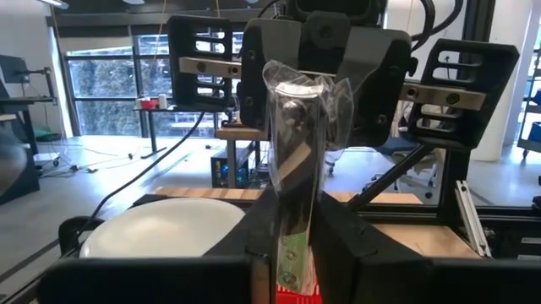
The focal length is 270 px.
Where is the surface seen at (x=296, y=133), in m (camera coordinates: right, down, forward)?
(0.008, -0.007, 0.088)

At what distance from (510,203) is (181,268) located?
3.547m

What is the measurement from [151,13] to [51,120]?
8.180 ft

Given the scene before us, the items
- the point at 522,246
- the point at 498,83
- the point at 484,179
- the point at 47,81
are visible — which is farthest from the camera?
the point at 47,81

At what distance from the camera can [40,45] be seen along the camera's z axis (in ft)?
14.255

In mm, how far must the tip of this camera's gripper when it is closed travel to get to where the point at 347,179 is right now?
3378

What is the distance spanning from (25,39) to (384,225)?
570.6 centimetres

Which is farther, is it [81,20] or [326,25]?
[81,20]

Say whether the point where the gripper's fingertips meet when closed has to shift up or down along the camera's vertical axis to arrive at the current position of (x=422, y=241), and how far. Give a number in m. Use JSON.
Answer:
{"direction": "down", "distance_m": 0.159}

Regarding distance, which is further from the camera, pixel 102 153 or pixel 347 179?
pixel 102 153

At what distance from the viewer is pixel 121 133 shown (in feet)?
16.251

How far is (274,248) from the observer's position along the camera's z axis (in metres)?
0.066

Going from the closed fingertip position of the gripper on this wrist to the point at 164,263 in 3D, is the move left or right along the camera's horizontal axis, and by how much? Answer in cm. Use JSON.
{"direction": "left", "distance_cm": 2.4}

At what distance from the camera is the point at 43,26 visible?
14.371 ft

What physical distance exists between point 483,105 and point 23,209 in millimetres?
3876

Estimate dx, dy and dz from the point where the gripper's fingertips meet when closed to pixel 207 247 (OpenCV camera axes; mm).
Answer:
(-49, 36, 52)

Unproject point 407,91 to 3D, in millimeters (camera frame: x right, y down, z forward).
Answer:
(76, -35, 152)

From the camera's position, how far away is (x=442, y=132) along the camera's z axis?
16.1cm

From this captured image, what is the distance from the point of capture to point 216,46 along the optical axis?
0.170 metres

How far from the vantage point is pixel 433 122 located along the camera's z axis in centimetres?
16.4

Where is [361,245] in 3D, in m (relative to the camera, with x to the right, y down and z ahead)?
(0.021, 0.021, 0.064)

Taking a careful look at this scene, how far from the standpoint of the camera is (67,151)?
4.685 m

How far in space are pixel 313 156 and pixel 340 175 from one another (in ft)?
11.652

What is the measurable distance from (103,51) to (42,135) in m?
1.710

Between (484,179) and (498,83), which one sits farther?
(484,179)

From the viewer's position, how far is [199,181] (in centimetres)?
338.0

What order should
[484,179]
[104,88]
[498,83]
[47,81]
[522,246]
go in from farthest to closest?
[104,88]
[47,81]
[484,179]
[522,246]
[498,83]
